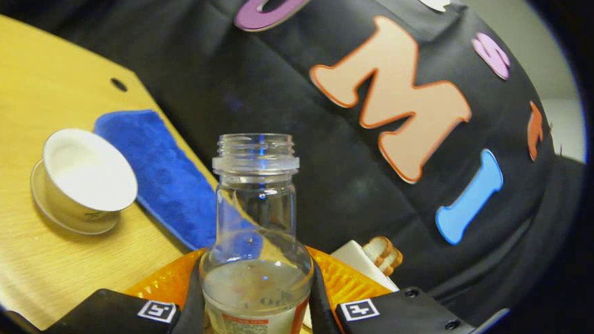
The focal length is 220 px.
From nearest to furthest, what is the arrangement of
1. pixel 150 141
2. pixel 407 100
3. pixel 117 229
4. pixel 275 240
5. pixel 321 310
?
pixel 321 310 → pixel 275 240 → pixel 117 229 → pixel 150 141 → pixel 407 100

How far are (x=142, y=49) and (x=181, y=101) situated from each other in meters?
0.206

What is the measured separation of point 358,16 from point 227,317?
66.0cm

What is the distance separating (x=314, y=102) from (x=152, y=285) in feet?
1.506

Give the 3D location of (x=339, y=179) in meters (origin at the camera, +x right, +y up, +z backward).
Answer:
(0.094, -0.033, -0.477)

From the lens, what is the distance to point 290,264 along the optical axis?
3.99 inches

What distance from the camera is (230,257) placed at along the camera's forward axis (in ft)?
0.313

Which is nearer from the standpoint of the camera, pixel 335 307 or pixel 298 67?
pixel 335 307

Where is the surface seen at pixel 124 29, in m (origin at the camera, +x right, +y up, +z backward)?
(-0.434, 0.415, -0.324)

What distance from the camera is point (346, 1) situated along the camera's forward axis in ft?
1.386

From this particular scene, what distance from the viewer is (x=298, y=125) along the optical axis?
18.39 inches

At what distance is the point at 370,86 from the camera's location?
0.446 meters

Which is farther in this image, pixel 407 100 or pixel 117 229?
pixel 407 100

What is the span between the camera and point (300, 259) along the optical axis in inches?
4.21

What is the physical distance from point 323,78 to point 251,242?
0.445 m

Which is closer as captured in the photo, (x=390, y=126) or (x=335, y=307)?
(x=335, y=307)

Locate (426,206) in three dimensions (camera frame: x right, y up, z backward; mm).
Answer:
(331, -116, -476)

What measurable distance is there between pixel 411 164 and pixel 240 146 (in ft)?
1.565

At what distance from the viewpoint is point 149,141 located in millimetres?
306

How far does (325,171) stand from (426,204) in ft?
0.927

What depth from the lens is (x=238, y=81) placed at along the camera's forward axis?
0.460 meters

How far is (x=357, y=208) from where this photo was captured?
1.582ft

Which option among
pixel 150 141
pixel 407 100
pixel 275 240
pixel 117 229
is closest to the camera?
pixel 275 240
